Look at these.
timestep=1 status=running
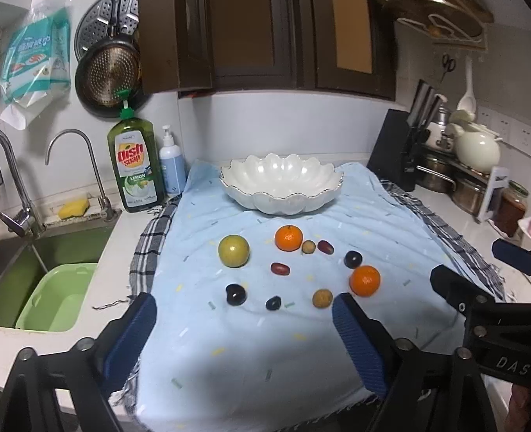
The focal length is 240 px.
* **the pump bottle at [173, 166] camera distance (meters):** 0.55
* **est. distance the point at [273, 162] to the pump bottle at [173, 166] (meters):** 0.28
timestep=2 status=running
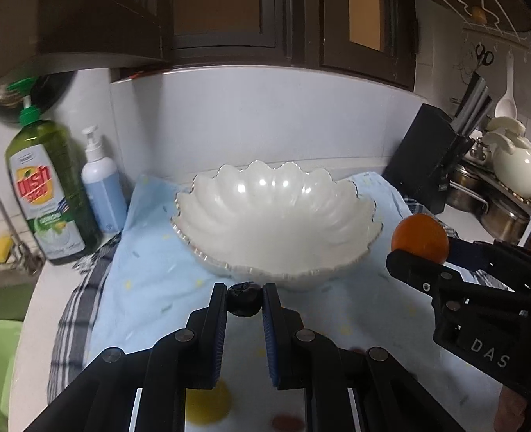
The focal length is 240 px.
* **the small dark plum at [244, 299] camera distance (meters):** 0.11
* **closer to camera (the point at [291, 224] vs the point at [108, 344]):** point at [108, 344]
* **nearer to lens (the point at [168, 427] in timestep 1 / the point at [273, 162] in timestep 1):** point at [168, 427] in timestep 1
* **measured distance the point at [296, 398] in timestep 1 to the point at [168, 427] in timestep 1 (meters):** 0.14
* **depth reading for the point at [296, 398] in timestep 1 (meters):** 0.19
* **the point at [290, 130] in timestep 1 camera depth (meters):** 0.66
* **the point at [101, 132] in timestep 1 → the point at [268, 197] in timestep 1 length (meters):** 0.49
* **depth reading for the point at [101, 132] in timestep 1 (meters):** 0.51
